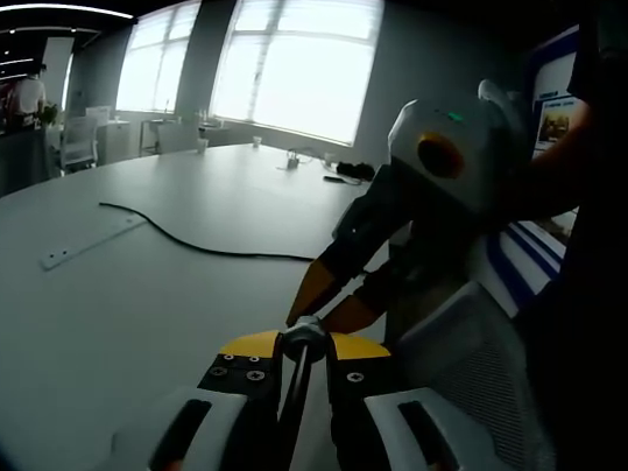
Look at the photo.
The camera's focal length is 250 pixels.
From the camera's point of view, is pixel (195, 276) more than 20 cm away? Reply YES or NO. YES.
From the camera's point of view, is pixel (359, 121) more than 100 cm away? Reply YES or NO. YES.
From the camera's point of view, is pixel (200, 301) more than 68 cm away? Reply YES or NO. NO.
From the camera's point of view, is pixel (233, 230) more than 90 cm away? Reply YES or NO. NO.
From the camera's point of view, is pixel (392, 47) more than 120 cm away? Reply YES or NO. YES.
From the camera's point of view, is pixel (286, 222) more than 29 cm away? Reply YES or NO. YES.
